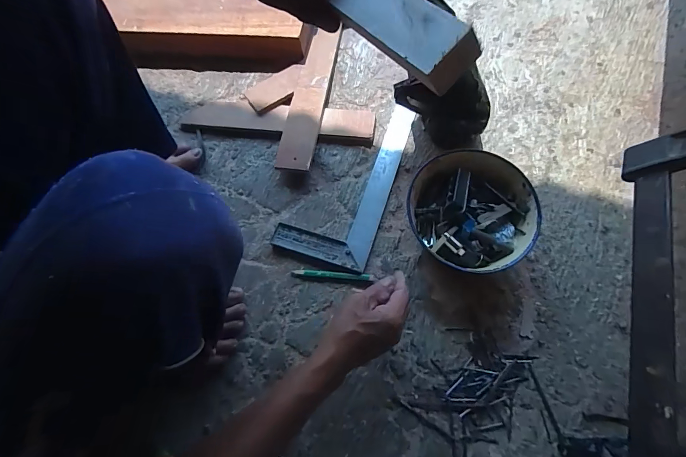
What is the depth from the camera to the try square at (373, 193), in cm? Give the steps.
Edges: (396, 105), (336, 271)
True size across the view ≈ 30.9 cm
Apparent size = √((396 - 336)² + (271 - 105)²) = 177 px
Focal length ≈ 370 px
Distance from the camera = focal length · true size / apparent size = 370 · 30.9 / 177 = 64.6 cm
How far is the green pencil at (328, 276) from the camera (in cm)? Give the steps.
Edges: (291, 273), (375, 279)
True size across the view ≈ 13.1 cm
Apparent size = √((375 - 291)² + (279 - 273)²) = 84 px
Distance from the camera = focal length · true size / apparent size = 370 · 13.1 / 84 = 57.7 cm
